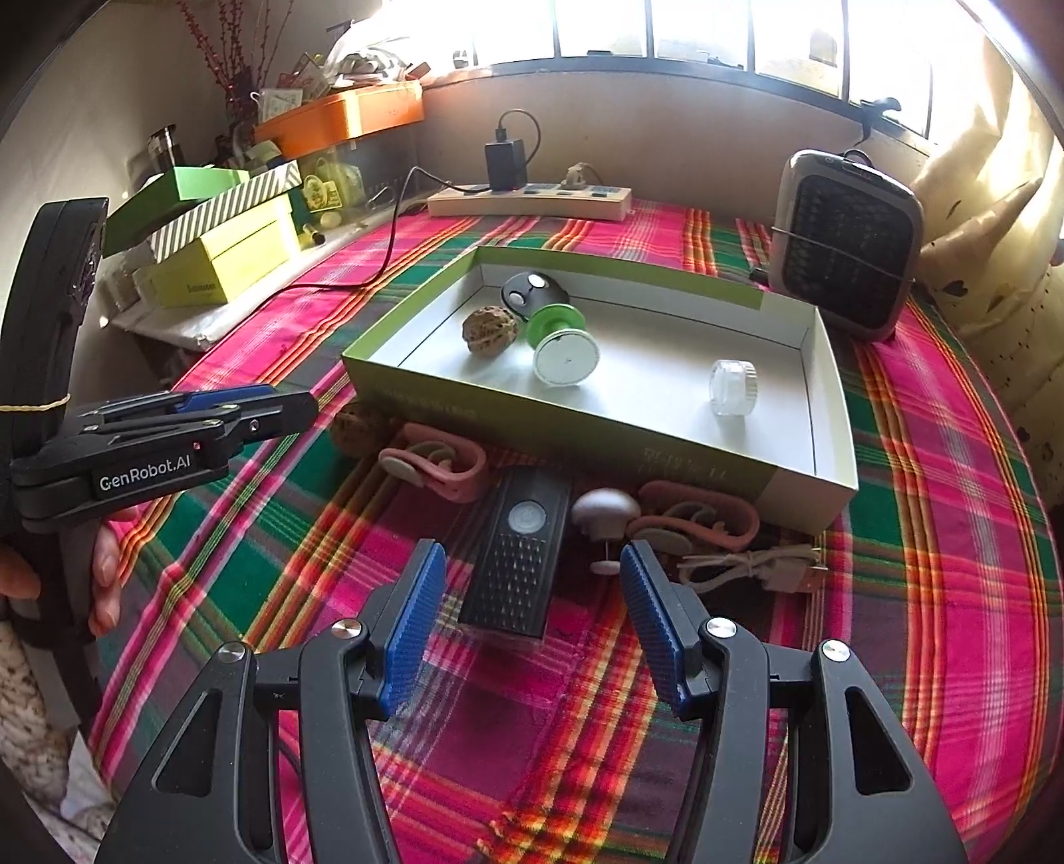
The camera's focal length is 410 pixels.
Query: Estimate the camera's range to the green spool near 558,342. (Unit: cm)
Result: The green spool near 558,342 sits 19.1 cm from the camera.
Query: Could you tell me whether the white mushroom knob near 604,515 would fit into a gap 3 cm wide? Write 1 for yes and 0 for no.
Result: 1
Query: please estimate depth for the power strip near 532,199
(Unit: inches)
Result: In camera coordinates, the power strip near 532,199 has a depth of 16.2 in.
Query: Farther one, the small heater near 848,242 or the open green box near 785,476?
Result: Between the open green box near 785,476 and the small heater near 848,242, the one that lies farther from the camera is the small heater.
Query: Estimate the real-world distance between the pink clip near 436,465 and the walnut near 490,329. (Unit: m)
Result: The walnut near 490,329 lies at a distance from the pink clip near 436,465 of about 0.086 m.
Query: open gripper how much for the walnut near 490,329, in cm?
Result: In reality, the walnut near 490,329 is 3.0 cm wide.
